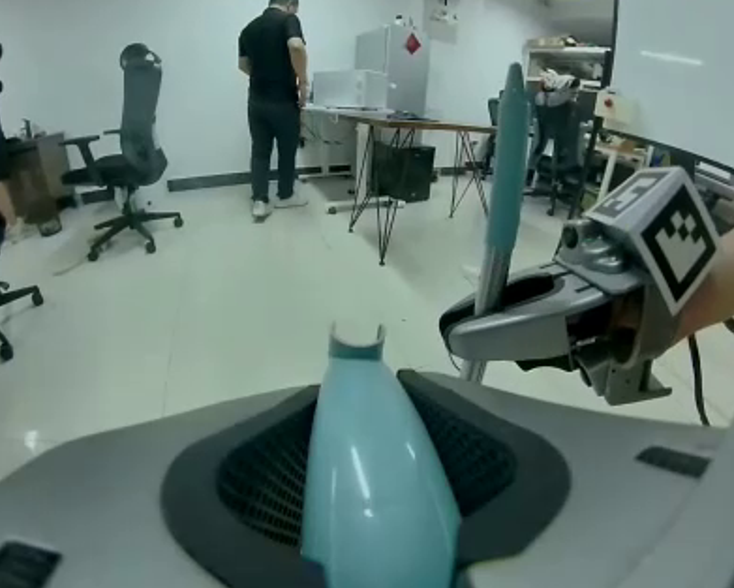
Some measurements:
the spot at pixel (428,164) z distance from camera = 87.4 inches
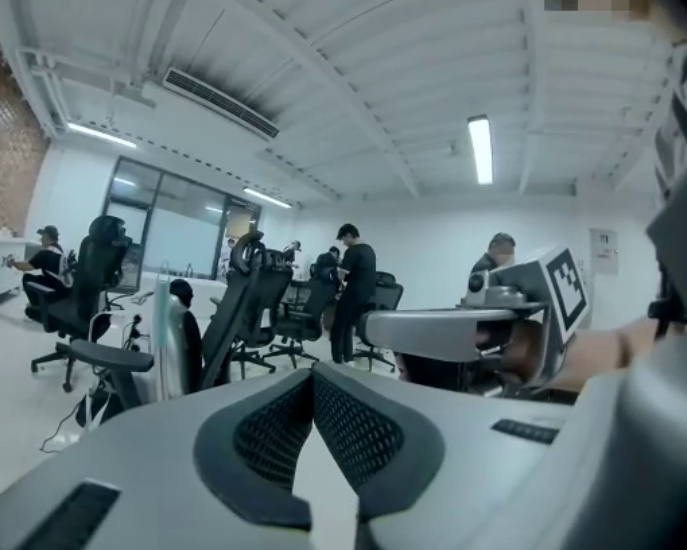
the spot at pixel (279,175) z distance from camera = 137.9 inches
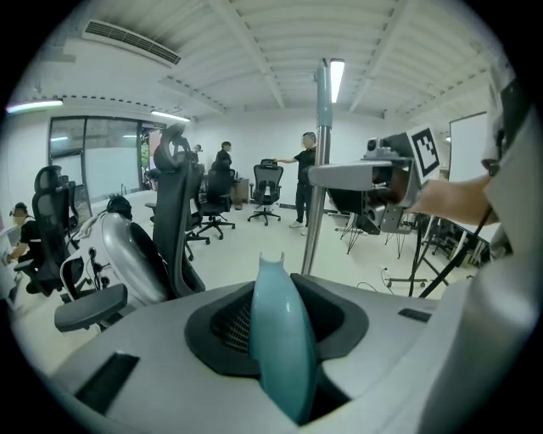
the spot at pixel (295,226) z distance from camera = 92.8 inches
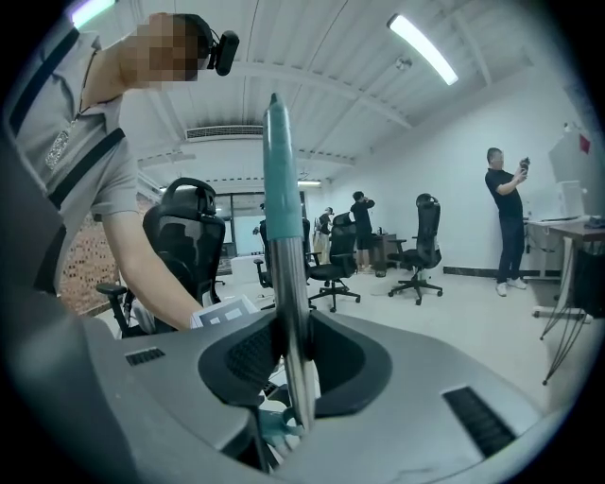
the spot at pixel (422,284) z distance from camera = 54.7 inches
